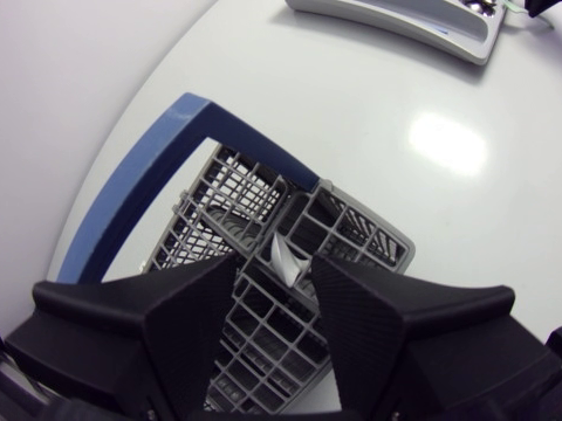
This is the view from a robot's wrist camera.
1. Can you tell how far the spot at pixel (x=486, y=95) is from the camera (millimeters)?
212
2. The spot at pixel (x=129, y=271) is how far from the camera (millimeters)?
373
3. Does the spot at pixel (x=240, y=404) fall at a range of less than 230 mm from the camera? Reply YES or NO.
YES
4. I'd like to know the distance between the spot at pixel (x=129, y=271) and the spot at pixel (x=486, y=95). Measure in millimeters.
554
5. Where along the depth axis is the spot at pixel (x=439, y=156), counting from the camera (millimeters)?
228
